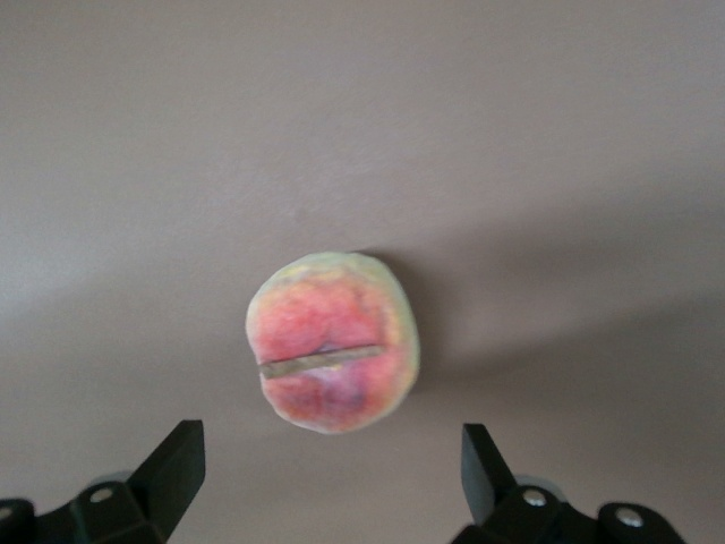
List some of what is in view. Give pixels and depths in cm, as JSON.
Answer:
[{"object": "peach", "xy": [333, 339], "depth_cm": 17.6}]

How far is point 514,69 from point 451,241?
8.6cm

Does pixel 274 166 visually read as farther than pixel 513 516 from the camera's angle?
Yes

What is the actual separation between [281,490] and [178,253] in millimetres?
154

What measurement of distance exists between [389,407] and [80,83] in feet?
0.841

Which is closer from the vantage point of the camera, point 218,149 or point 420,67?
point 420,67

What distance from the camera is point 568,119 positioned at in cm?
20.2

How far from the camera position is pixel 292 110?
231 mm

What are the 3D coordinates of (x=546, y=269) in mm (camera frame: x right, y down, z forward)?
(88, -2, 213)

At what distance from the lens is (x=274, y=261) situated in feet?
0.802

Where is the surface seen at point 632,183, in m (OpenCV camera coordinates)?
(0.123, -0.042, 0.199)

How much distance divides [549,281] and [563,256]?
0.044ft

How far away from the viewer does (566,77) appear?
0.200m

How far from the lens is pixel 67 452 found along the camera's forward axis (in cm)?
29.7

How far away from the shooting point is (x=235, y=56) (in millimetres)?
234

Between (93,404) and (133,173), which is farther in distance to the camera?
(93,404)

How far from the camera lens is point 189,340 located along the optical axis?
0.264 m

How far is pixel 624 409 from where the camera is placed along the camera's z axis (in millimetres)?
212
